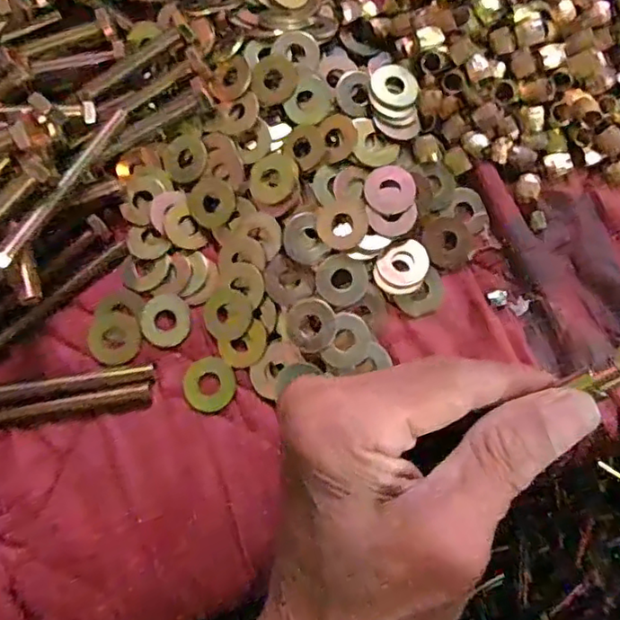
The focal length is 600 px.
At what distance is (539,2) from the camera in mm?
279

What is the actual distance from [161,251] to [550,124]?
0.675 ft

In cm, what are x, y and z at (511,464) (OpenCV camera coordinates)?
(6.1, 4.4, 18.7)

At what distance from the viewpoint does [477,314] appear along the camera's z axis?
28.9cm

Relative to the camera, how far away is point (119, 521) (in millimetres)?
293

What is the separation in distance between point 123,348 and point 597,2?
290 mm

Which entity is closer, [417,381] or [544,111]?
[417,381]

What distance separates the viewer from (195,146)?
303mm

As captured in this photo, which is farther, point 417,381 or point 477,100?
point 477,100

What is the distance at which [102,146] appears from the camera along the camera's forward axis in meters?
0.289

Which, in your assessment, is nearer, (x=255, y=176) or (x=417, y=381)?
(x=417, y=381)

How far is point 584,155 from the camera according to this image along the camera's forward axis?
29.3 centimetres

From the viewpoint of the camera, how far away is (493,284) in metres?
0.293

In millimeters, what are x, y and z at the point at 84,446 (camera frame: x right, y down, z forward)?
(-102, 59, 296)

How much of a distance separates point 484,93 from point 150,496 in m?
0.249

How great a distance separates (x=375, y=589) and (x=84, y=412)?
0.175 metres

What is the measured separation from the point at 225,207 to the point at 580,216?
178mm

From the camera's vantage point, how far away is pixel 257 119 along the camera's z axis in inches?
11.66

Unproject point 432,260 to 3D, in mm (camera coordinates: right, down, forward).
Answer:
(61, -26, 292)

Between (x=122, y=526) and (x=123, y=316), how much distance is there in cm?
9.3

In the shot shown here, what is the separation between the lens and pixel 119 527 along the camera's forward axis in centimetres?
29.3
